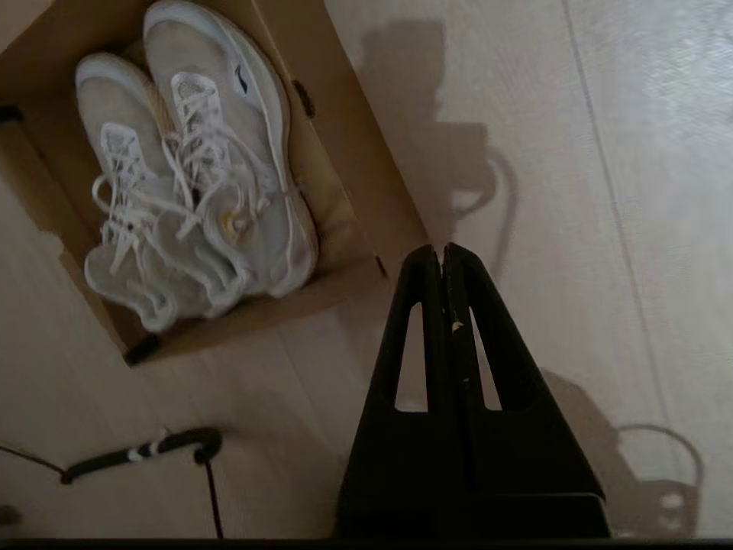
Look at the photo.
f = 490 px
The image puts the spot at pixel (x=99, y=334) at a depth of seventy-two centimetres.
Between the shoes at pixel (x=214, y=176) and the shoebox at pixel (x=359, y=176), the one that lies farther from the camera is the shoes.
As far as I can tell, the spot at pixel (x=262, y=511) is seventy-seven centimetres from the camera.
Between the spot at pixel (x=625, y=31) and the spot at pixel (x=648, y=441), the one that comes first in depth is the spot at pixel (x=625, y=31).
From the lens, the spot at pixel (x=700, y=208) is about thirty-nine centimetres away.
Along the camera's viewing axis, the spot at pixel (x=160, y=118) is fifty centimetres out.
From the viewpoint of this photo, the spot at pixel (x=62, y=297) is seventy centimetres away.
